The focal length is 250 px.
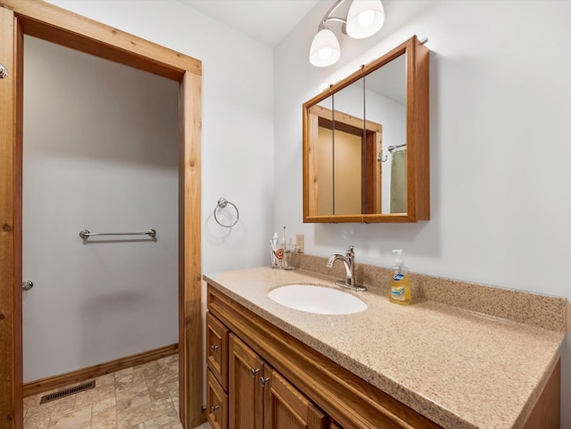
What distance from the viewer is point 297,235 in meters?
1.57

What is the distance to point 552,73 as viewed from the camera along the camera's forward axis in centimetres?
70

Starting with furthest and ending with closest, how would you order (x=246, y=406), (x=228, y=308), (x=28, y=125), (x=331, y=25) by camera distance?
(x=28, y=125), (x=331, y=25), (x=228, y=308), (x=246, y=406)

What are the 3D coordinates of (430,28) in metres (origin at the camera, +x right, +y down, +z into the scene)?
(0.54, -0.70, 0.94)

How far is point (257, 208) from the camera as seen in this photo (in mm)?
1710

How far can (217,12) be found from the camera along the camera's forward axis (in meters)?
1.49

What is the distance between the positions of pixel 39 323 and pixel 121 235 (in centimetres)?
73

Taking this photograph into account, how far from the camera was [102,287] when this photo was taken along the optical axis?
183 centimetres

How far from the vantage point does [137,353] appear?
1.95 meters

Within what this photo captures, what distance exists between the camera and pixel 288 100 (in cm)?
166

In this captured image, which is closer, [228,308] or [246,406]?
[246,406]

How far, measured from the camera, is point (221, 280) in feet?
3.98

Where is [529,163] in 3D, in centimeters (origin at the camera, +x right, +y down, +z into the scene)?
(70, -15, 73)

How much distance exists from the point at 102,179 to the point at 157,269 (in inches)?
32.9

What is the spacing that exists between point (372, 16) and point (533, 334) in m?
1.23

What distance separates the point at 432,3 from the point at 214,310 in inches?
62.6

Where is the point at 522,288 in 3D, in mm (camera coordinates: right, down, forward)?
(684, 215, 736)

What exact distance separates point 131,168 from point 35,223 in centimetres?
71

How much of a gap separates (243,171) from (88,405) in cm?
175

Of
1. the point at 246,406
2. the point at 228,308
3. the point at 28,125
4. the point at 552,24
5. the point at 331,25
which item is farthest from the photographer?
the point at 28,125

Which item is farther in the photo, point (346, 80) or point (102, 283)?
point (102, 283)

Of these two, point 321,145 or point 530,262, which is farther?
point 321,145

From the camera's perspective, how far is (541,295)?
2.27 ft
